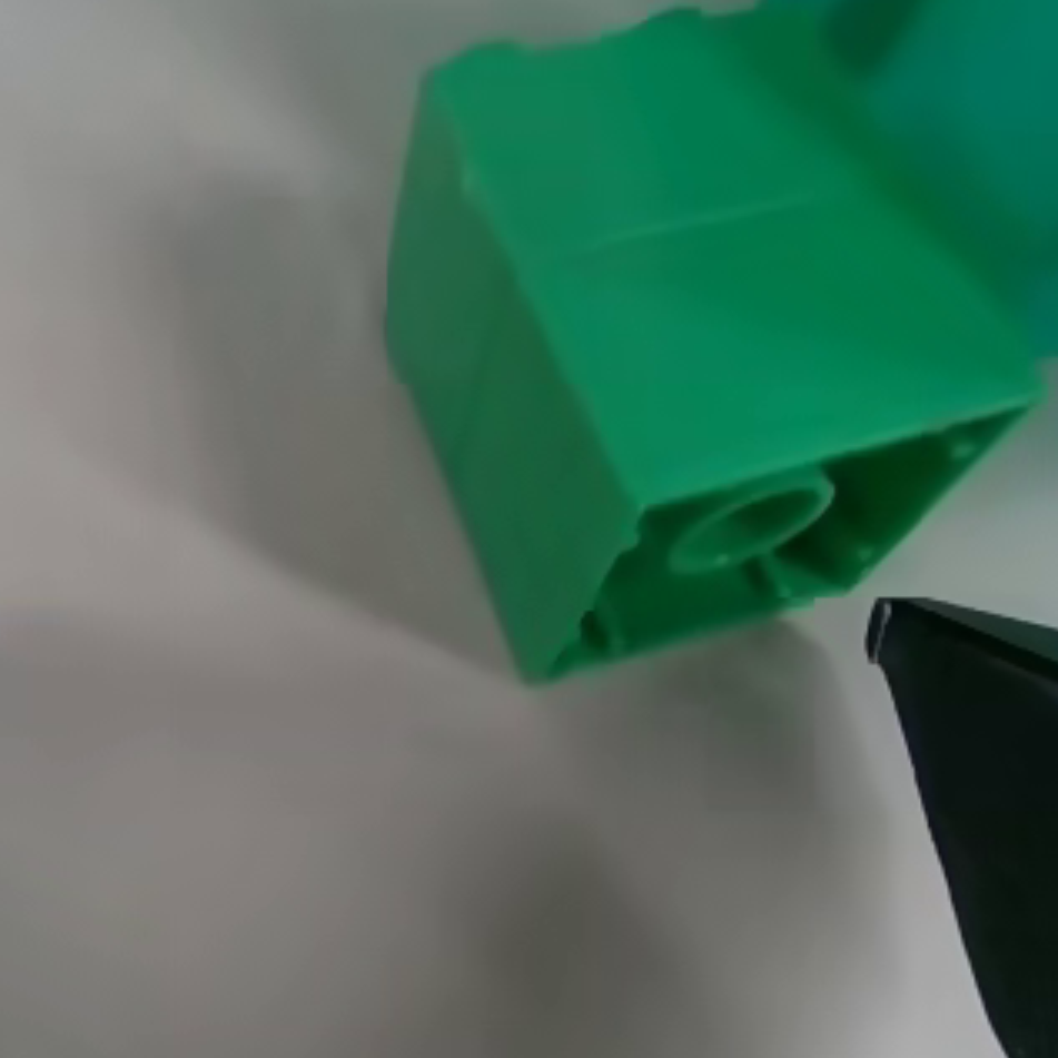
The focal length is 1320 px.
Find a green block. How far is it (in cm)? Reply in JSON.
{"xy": [702, 358], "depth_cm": 8.6}
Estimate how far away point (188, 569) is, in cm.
11.0
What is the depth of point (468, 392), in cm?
10.2
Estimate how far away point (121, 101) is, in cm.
12.5
